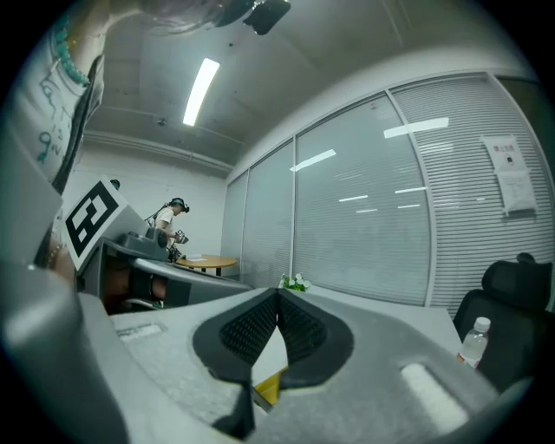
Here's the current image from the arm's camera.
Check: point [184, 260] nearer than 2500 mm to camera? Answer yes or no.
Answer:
yes
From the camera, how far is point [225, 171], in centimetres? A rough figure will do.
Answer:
roughly 298 cm
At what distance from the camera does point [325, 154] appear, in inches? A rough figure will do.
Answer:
roughly 45 in
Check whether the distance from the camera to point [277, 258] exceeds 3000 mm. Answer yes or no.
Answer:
no
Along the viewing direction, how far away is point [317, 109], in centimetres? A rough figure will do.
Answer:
roughly 124 cm
